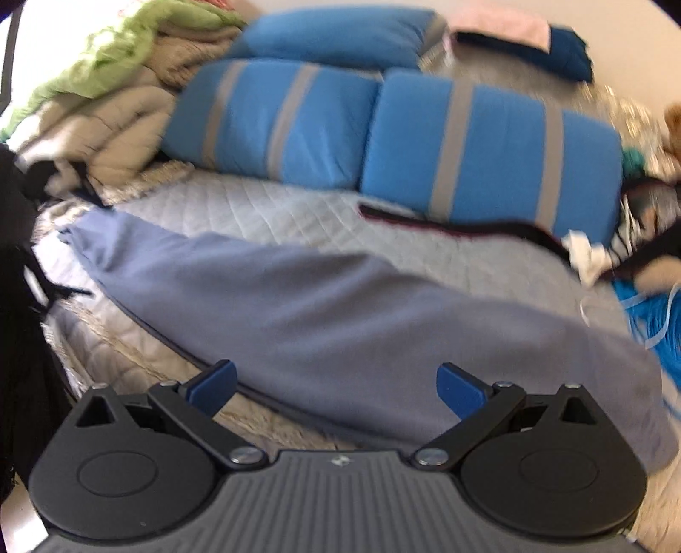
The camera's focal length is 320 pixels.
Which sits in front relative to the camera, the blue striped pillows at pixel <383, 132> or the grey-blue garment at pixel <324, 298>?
It looks like the grey-blue garment is nearer.

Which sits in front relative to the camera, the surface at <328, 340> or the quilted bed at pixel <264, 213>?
It looks like the surface at <328, 340> is nearer.

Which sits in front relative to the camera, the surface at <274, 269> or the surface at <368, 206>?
It looks like the surface at <274, 269> is nearer.

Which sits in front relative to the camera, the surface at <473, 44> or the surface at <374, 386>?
It looks like the surface at <374, 386> is nearer.

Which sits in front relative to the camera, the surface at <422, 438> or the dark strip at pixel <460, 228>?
It looks like the surface at <422, 438> is nearer.

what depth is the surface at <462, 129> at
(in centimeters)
It's 55.5 centimeters away.

